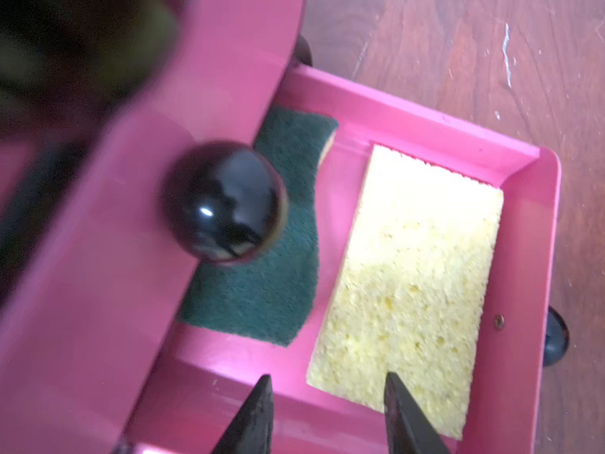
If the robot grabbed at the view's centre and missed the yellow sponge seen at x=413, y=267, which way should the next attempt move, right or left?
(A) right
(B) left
(A) right
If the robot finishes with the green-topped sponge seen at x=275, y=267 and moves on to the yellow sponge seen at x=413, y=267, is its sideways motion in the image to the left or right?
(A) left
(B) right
(B) right
